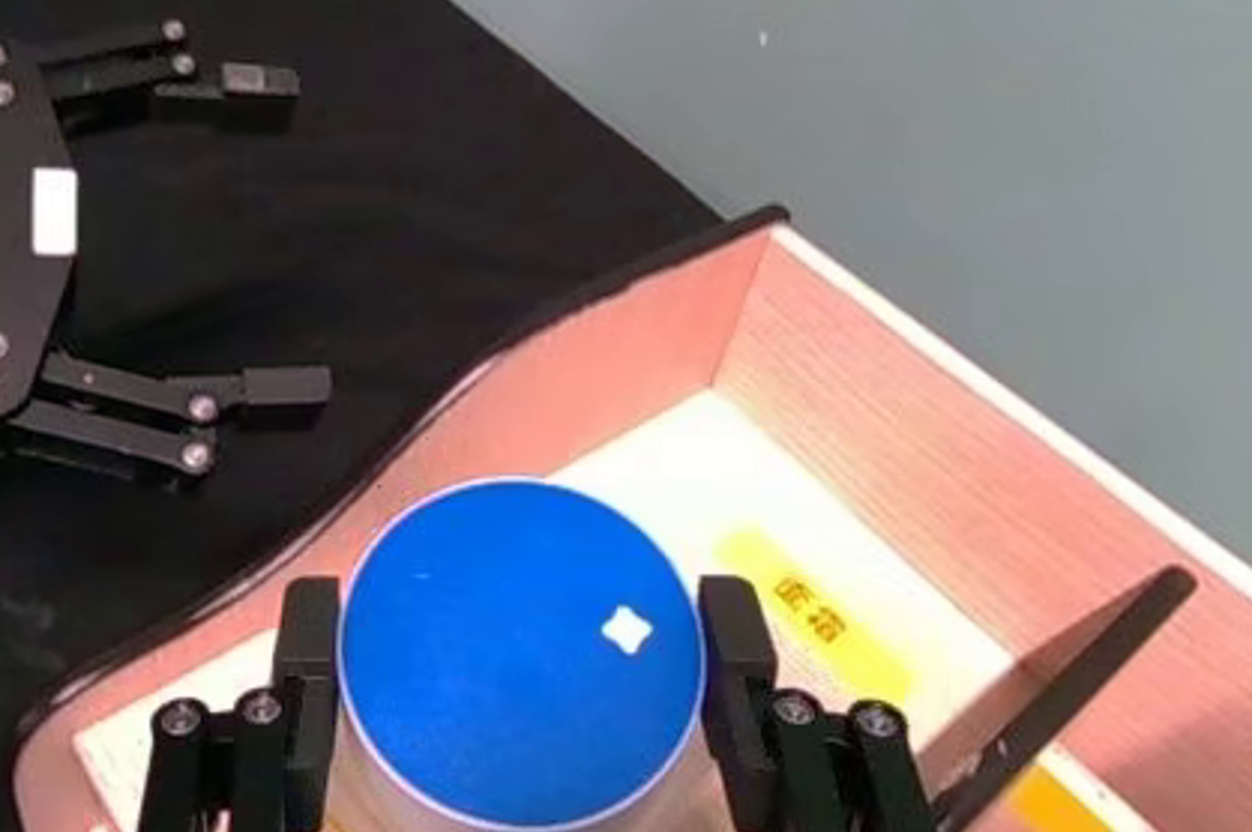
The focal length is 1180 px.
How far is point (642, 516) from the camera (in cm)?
27.0
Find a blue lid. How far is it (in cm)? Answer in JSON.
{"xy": [519, 653], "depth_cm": 15.1}
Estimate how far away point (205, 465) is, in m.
0.23
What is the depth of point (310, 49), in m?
0.57
